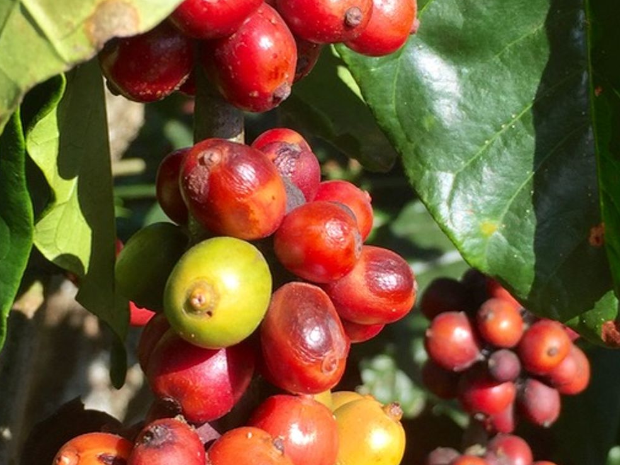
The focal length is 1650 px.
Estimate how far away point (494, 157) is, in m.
0.272
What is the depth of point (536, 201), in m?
0.271
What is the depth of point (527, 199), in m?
0.271
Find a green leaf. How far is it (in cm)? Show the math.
Position in the image: (78, 191)
Opposite edges: (66, 78), (122, 338)
Apparent size = sqrt((122 - 66)^2 + (338 - 78)^2) = 266 px
Real size: about 4.2 cm
Depth = focal length * real size / apparent size = 1650 * 4.2 / 266 = 26.1 cm
